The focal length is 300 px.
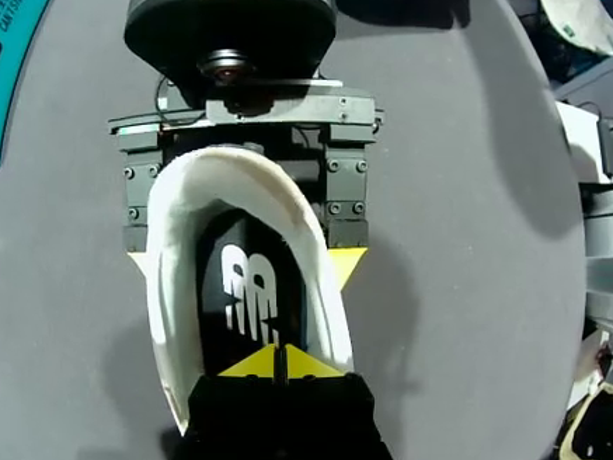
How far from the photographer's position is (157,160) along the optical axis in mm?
131

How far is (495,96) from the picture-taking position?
22.3 cm

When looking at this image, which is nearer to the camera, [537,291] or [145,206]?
[145,206]

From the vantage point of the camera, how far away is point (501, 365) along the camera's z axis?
207 mm

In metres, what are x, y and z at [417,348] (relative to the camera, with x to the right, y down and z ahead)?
(0.084, 0.088, 0.200)

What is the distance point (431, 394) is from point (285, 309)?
15.3 centimetres

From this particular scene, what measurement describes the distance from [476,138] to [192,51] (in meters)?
0.23

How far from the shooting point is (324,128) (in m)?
0.14

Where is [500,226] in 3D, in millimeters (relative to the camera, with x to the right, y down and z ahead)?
(164, -4, 214)

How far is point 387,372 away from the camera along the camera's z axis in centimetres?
19.6

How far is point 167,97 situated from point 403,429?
28.3cm

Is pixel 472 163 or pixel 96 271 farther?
pixel 472 163

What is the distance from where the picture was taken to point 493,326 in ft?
0.68

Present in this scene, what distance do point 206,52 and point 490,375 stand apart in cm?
29.8

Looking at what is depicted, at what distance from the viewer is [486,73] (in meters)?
0.22

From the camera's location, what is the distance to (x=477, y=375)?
0.668ft

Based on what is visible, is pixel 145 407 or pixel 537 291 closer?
pixel 145 407
